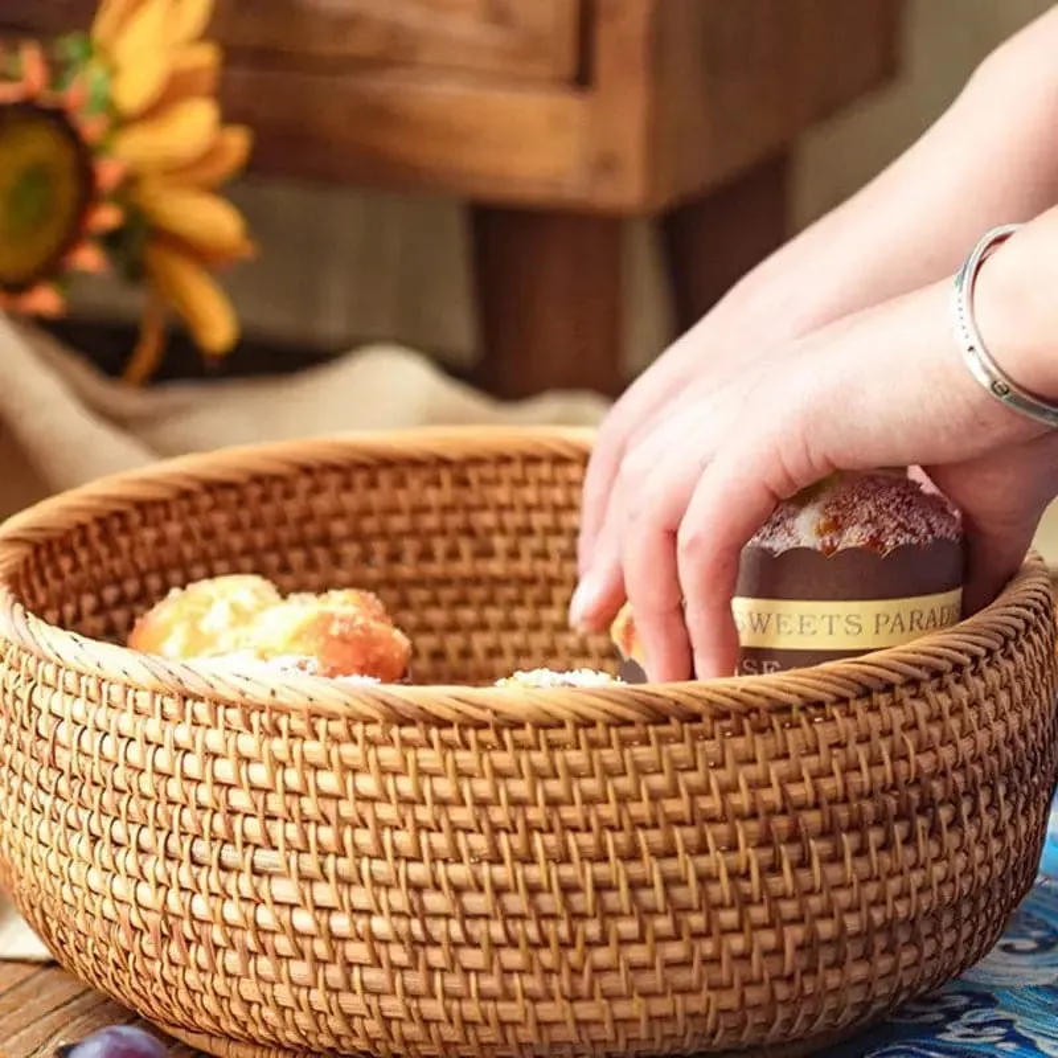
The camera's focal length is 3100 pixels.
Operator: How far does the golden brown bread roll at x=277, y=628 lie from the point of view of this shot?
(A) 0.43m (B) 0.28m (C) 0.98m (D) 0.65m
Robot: C
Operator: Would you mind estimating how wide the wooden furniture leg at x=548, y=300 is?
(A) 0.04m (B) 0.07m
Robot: B
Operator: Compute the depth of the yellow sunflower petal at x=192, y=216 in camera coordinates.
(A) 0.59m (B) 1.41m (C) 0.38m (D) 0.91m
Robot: B
